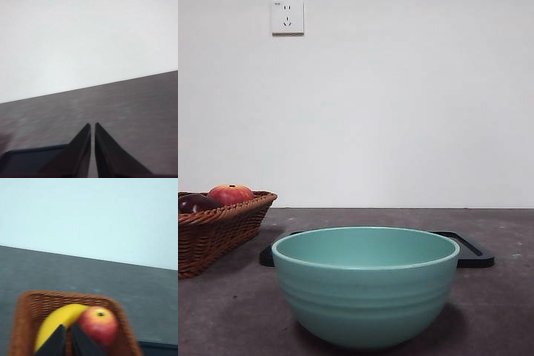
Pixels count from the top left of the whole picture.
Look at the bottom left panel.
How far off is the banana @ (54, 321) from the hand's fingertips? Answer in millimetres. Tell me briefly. The distance separating the banana @ (54, 321) from the fingertips is 300 millimetres.
